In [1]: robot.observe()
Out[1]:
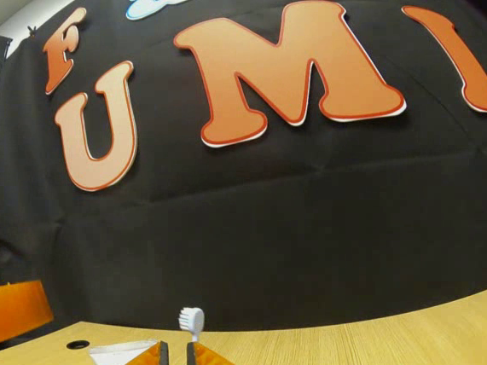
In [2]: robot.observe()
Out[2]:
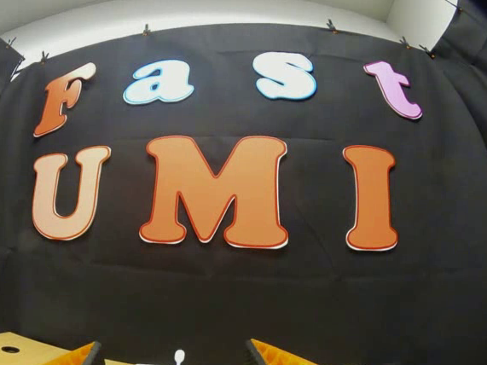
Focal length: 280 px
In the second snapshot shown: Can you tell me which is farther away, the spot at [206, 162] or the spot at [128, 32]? The spot at [128, 32]
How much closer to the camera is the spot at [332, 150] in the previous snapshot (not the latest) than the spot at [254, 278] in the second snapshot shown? 169 mm
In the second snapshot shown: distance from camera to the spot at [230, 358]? 549 mm
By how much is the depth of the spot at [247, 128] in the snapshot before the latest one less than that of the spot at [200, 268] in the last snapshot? 141 mm
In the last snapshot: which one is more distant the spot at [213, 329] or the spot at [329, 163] The spot at [329, 163]
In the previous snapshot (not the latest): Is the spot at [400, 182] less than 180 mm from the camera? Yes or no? No
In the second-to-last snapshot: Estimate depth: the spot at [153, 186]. 521 mm
